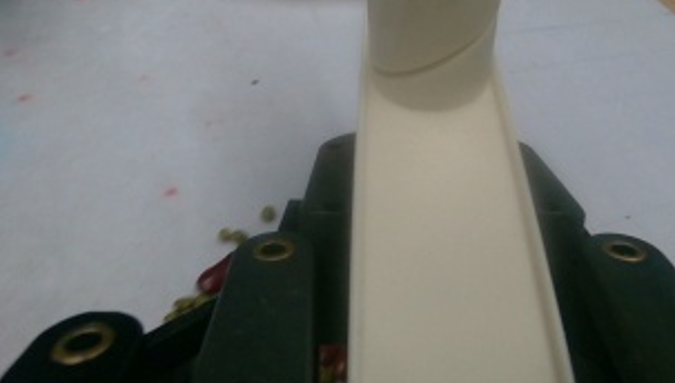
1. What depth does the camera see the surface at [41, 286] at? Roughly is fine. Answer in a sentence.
The z-distance from the camera to the surface at [41, 286] is 147 mm.
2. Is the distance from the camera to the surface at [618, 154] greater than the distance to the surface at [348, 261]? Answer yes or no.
yes
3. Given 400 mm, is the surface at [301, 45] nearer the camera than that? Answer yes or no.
yes
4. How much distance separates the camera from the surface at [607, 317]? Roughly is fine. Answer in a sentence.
The surface at [607, 317] is at a depth of 60 mm.
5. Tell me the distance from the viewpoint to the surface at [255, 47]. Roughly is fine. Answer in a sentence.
The surface at [255, 47] lies at roughly 221 mm from the camera.
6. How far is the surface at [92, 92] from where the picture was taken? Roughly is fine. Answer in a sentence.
Judging by eye, the surface at [92, 92] is 194 mm from the camera.
